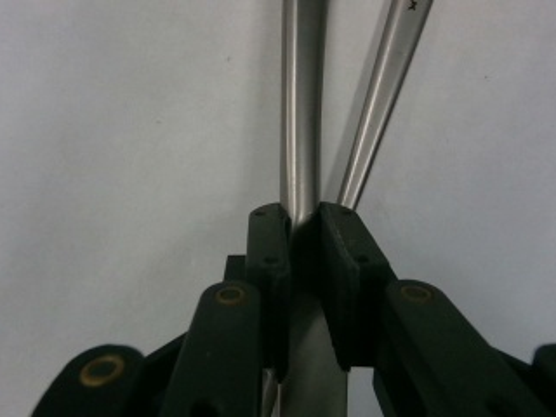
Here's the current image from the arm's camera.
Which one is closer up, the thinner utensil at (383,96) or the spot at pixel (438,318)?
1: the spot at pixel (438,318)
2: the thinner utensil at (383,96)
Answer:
1
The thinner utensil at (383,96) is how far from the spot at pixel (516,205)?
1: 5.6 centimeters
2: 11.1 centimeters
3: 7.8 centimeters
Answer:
1
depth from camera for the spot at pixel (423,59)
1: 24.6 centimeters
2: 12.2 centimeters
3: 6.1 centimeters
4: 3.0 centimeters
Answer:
2
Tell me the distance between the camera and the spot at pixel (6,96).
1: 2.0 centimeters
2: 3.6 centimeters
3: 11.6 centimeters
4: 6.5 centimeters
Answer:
3
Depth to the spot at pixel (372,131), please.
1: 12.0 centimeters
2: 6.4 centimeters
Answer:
1
